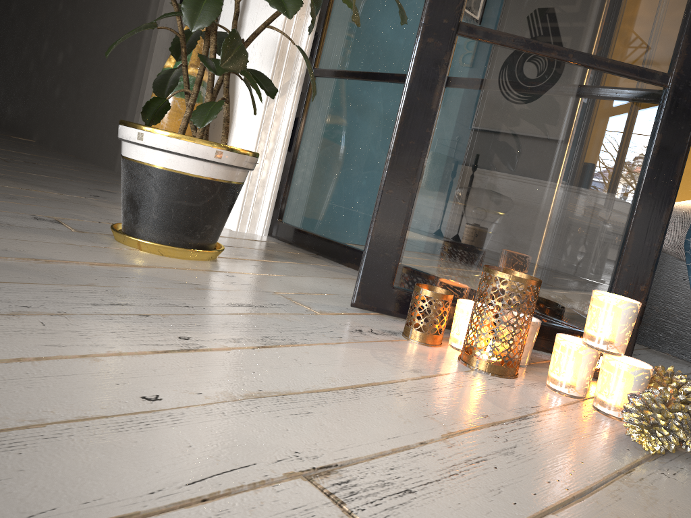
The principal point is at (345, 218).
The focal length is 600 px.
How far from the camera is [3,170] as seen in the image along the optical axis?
2.29 metres

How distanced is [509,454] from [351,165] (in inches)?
54.3

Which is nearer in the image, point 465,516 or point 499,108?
point 465,516

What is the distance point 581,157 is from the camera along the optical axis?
4.33 ft

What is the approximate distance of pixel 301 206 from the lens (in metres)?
2.18

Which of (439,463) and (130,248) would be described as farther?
(130,248)

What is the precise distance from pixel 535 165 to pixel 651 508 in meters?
0.77

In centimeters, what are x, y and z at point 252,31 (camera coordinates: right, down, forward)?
(-35, -71, 226)

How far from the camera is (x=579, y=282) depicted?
1339 mm

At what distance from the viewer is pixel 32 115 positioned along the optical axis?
4560mm

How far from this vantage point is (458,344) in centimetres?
120

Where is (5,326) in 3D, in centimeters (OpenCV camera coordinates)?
(-44, 14, 77)

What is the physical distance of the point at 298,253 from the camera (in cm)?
202

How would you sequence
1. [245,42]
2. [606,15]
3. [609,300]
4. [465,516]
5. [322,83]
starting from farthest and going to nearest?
[322,83] → [245,42] → [606,15] → [609,300] → [465,516]

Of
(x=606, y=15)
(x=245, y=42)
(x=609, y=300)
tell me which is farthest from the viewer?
(x=245, y=42)

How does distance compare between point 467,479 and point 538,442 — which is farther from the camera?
point 538,442

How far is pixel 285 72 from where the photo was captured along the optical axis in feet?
7.16

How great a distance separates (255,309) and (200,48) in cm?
127

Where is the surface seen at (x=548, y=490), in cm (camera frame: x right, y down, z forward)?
(23, 31, 67)

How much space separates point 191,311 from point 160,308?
53 mm

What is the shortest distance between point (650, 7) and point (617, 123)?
26cm

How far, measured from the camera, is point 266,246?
200 centimetres

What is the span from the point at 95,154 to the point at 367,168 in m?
2.37
